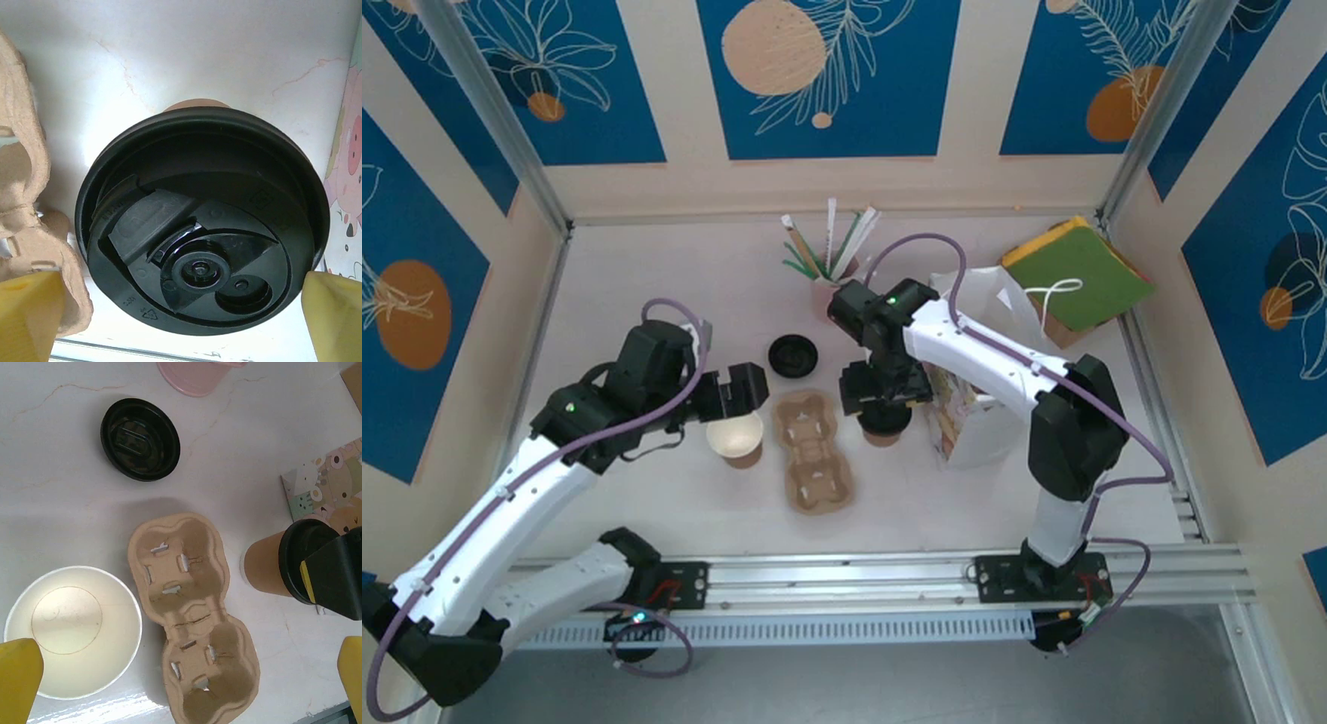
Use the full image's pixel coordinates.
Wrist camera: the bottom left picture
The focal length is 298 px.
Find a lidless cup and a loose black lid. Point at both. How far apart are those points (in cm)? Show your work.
Lidless cup: pixel (72, 632), depth ≈ 27.2 cm
Loose black lid: pixel (140, 439), depth ≈ 32.9 cm
Offset across the image ≈ 20.5 cm
Depth offset = 32.9 − 27.2 = 5.7 cm
Straight-line distance = √(offset across the image² + depth offset²) = √(20.5² + 5.7²) = 21.3 cm
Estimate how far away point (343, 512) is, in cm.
34.2
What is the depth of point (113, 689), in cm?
28.6
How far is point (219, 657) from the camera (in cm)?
33.0
